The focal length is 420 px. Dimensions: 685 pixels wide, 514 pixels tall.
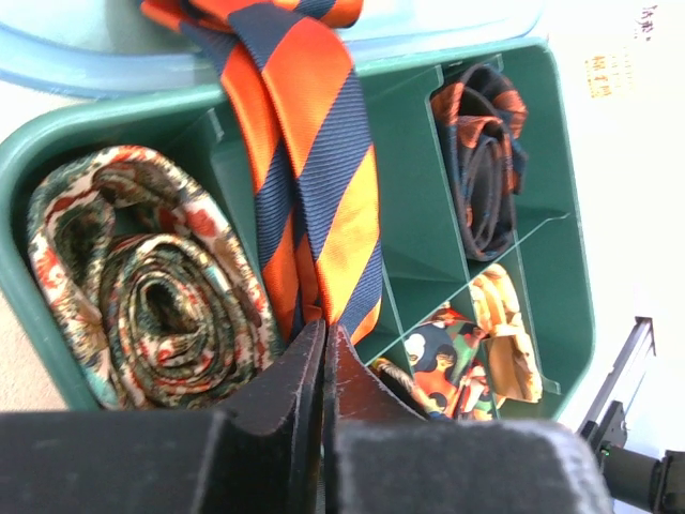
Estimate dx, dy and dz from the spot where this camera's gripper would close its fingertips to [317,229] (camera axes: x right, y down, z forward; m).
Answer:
(-0.002, -0.034, -0.018)

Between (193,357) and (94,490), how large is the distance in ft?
0.428

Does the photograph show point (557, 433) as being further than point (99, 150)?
No

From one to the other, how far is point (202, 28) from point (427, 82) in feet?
0.345

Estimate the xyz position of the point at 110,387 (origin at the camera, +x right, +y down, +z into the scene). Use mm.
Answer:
(-59, 31, 103)

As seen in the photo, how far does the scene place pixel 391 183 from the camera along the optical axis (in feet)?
0.767

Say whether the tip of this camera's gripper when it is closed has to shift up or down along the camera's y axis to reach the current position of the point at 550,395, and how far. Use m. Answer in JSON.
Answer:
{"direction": "down", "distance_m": 0.070}

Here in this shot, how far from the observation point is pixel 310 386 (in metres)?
0.088

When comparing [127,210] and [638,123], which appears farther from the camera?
[638,123]

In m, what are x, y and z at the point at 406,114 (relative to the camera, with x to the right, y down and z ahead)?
(0.029, -0.074, 0.210)

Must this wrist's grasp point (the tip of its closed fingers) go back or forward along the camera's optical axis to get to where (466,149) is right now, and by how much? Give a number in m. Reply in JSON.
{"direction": "forward", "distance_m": 0.064}

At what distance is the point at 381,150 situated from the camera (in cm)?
22.8

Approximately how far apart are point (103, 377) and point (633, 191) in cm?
73.8

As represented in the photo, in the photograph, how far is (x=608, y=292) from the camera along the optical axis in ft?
1.915

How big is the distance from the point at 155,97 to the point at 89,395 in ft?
0.250

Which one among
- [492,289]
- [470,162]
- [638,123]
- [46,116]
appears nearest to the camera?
[46,116]

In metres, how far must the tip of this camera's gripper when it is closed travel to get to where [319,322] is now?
0.014

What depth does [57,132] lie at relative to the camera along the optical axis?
0.094 metres

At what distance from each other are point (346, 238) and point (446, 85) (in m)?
0.115

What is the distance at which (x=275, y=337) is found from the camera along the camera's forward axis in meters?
0.148

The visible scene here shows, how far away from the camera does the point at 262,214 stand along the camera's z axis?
129 millimetres

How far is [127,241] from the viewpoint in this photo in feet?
0.449

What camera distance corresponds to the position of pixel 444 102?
0.204 meters

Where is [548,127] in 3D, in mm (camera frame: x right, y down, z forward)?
(133, -89, 277)

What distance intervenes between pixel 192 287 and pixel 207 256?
0.061 feet

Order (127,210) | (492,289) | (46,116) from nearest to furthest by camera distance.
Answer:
(46,116), (127,210), (492,289)

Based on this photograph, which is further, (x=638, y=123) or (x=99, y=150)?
(x=638, y=123)
